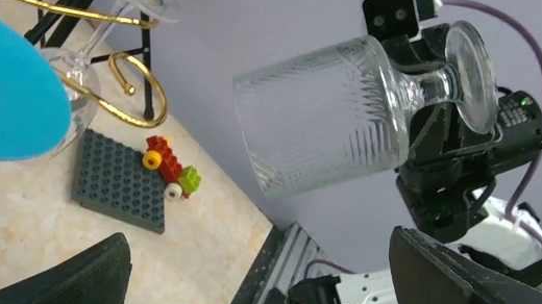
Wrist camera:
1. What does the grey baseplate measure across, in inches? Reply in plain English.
The grey baseplate measures 5.3 inches across.
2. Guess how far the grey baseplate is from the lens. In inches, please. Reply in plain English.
From where the picture was taken, the grey baseplate is about 25.1 inches away.
